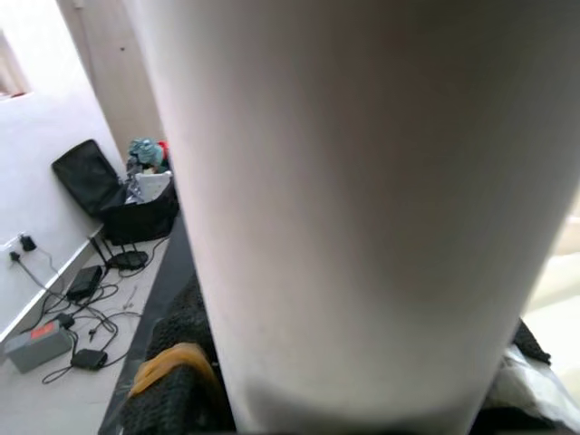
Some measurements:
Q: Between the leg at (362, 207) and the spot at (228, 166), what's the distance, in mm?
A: 21 millimeters.
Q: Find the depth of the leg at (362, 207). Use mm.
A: 44 millimeters.
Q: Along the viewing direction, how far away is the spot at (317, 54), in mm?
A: 39 millimeters.
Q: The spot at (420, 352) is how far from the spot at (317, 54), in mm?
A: 42 millimeters.
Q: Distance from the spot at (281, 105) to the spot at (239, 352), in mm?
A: 41 millimeters.
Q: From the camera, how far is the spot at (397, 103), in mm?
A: 39 millimeters.
